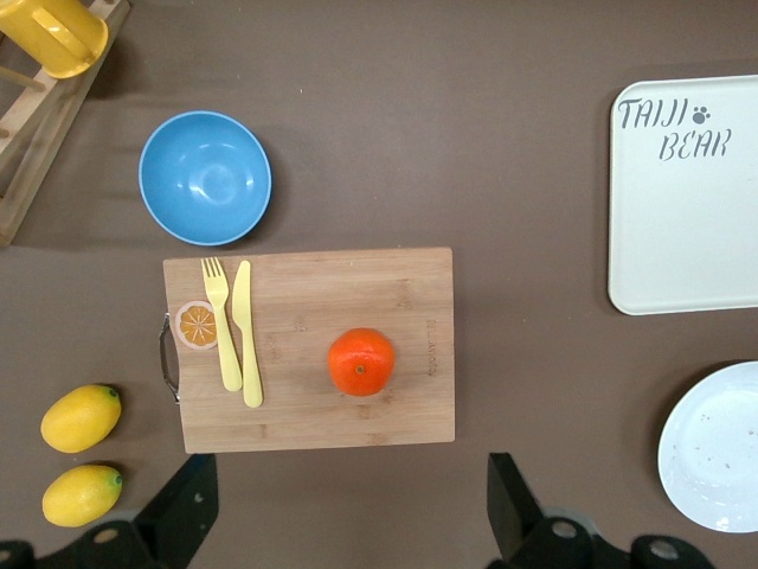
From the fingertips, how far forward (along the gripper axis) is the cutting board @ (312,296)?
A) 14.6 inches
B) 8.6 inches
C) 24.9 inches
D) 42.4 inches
A) 14.6 inches

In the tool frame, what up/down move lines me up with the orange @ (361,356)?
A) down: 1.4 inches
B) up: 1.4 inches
A) down: 1.4 inches

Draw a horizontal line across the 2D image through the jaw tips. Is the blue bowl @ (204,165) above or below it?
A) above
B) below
A) above

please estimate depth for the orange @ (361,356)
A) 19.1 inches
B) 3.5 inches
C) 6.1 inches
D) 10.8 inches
A) 19.1 inches

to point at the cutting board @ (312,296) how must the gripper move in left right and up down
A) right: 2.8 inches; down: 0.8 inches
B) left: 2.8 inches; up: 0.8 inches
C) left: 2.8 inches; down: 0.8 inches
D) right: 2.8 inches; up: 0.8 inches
B) left: 2.8 inches; up: 0.8 inches

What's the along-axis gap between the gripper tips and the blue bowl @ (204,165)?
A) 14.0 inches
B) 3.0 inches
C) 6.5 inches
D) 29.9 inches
A) 14.0 inches

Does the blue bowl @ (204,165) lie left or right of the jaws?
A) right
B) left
B) left

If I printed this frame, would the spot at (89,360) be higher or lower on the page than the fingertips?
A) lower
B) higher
B) higher

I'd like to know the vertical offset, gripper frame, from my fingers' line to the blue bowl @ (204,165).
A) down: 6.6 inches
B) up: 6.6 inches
B) up: 6.6 inches

